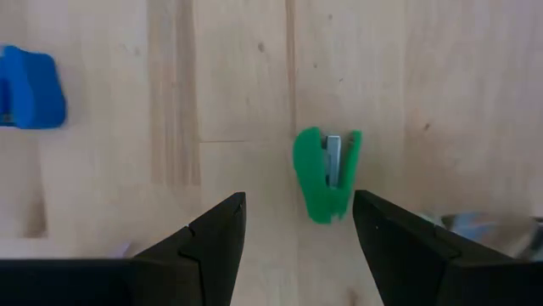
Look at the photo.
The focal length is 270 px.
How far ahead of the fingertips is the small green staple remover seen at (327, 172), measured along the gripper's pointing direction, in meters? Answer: 0.011 meters
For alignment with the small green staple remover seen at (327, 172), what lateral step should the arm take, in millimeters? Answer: right by 13 millimeters
